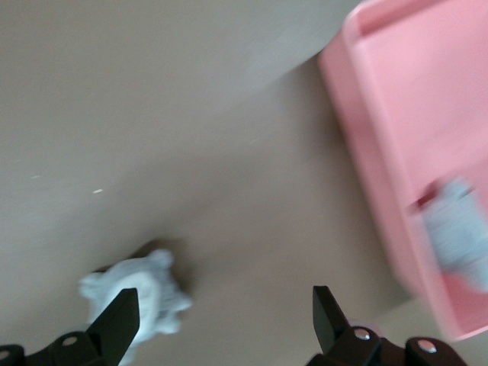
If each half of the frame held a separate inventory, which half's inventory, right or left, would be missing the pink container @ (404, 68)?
Left.
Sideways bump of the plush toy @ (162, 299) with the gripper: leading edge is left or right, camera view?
Left.
